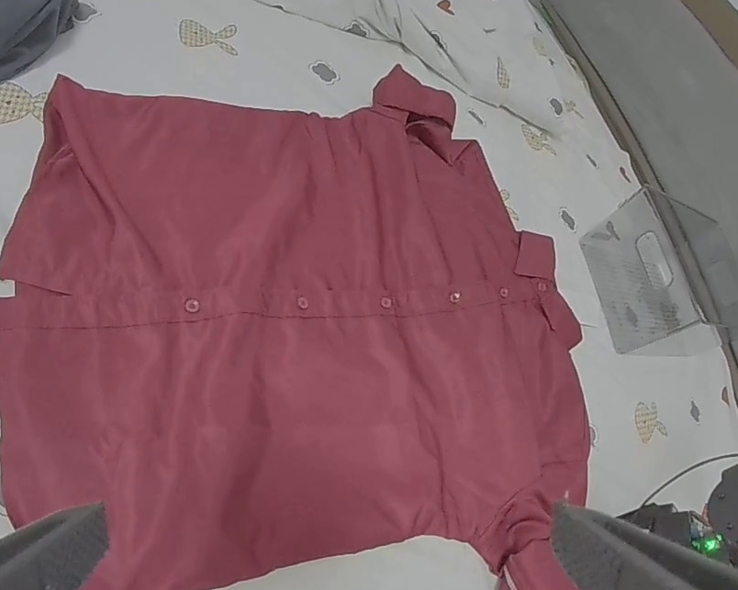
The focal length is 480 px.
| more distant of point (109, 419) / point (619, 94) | point (619, 94) |
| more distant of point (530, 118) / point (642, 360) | point (530, 118) |
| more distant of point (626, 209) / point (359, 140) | point (626, 209) |
